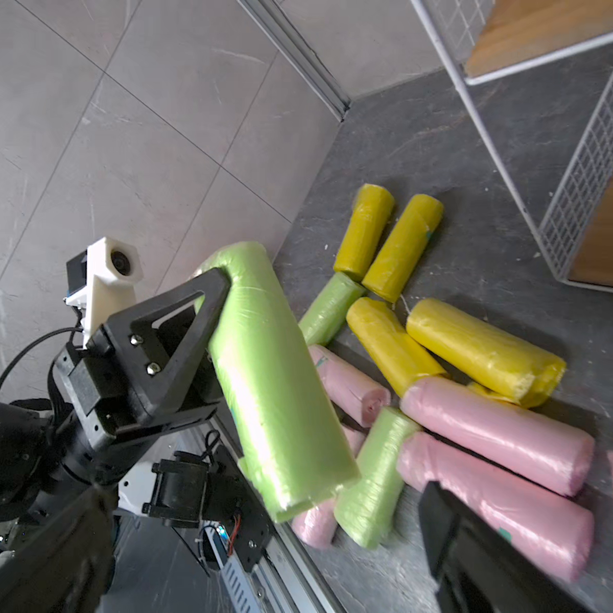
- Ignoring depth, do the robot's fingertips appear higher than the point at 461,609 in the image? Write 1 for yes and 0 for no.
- 1.
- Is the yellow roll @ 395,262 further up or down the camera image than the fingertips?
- Up.
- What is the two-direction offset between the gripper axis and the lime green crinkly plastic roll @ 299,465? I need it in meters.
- Right 0.010 meters, down 0.032 meters.
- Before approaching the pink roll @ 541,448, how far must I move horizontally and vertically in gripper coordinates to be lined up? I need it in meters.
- Right 0.202 meters, down 0.117 meters.
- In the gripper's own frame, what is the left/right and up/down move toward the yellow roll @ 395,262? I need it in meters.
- Right 0.156 meters, down 0.064 meters.
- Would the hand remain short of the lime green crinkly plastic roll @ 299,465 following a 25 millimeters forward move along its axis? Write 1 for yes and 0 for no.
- 1
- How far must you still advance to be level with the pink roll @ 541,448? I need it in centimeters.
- 12.7 centimeters.
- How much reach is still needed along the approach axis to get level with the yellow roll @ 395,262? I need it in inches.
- 14.4 inches.
